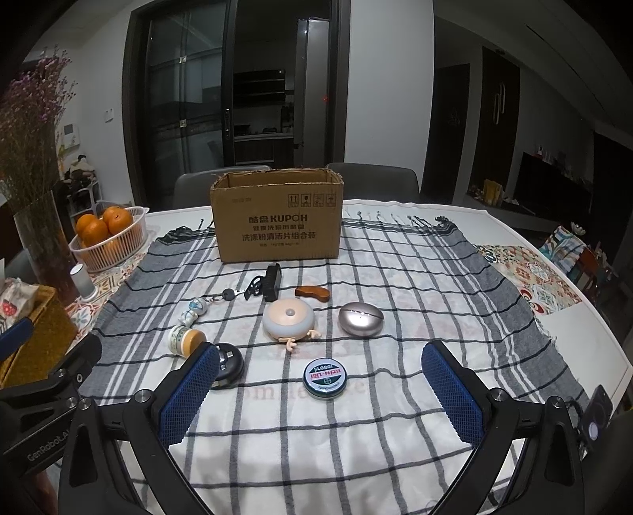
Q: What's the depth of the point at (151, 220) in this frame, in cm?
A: 65.9 centimeters, roughly.
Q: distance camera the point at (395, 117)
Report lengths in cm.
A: Approximately 130.3 centimeters.
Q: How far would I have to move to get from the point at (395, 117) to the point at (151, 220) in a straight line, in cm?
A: Just about 148.9 centimeters.
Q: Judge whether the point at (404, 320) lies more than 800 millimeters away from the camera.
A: no
